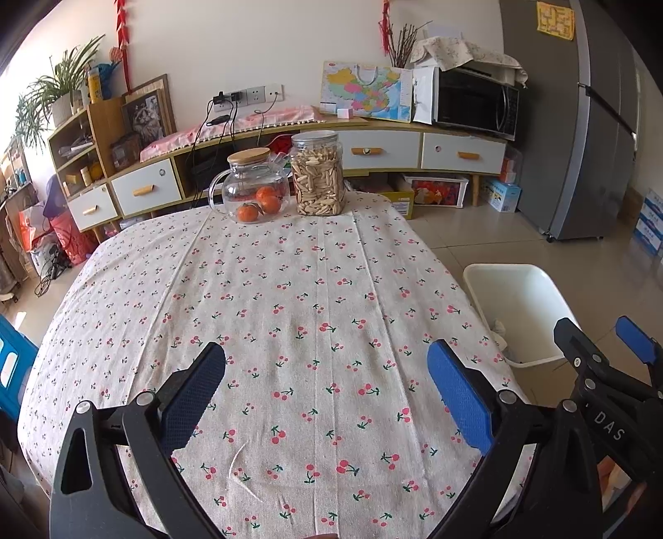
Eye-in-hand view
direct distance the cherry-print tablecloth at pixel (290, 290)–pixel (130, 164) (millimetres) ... 1179
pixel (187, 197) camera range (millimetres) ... 952
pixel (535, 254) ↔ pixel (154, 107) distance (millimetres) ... 1920
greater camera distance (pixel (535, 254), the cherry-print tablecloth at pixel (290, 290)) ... pixel (535, 254)
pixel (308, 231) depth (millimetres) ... 431
